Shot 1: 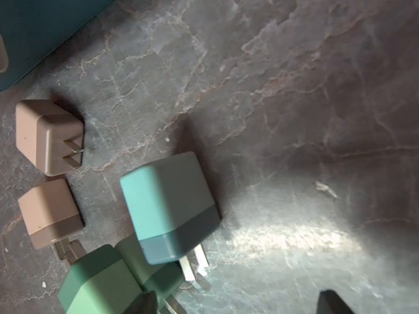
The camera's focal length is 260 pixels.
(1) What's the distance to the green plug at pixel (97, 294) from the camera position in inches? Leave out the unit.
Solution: 5.9
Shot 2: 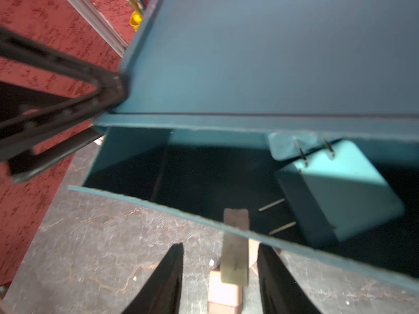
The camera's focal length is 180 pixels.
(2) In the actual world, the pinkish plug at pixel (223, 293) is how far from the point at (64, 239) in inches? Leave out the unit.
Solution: 15.3
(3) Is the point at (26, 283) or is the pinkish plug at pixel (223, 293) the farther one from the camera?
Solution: point at (26, 283)
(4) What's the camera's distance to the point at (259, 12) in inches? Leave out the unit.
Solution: 3.8
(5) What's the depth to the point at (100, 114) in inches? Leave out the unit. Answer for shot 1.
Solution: 7.8
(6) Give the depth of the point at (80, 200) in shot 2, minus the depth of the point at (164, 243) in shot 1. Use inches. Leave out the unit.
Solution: 12.2
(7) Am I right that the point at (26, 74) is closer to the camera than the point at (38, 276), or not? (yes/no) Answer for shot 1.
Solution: Yes.
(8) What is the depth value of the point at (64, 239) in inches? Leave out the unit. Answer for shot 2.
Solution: 16.2
